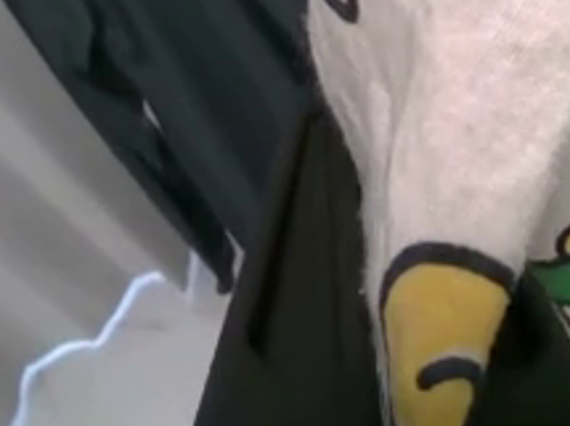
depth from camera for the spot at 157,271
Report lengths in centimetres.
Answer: about 163.4 cm
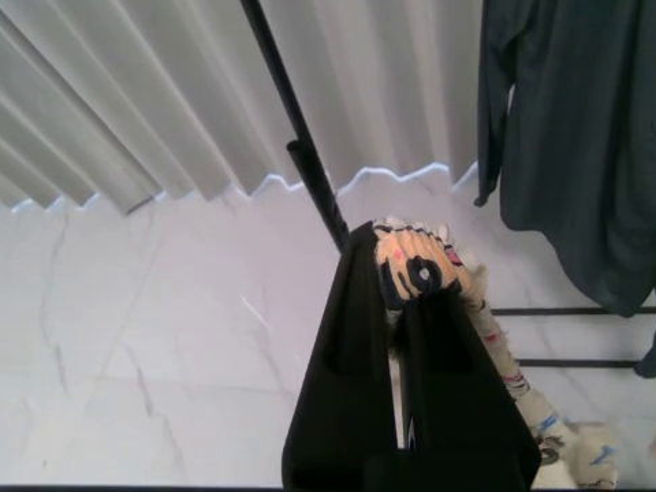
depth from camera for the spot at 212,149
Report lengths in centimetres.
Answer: about 155.8 cm
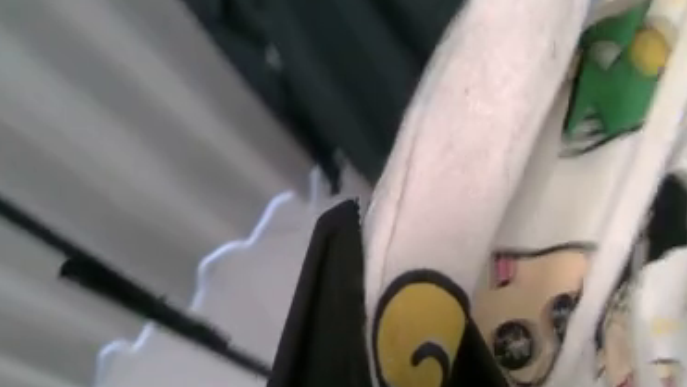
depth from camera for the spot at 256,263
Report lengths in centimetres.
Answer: about 153.1 cm
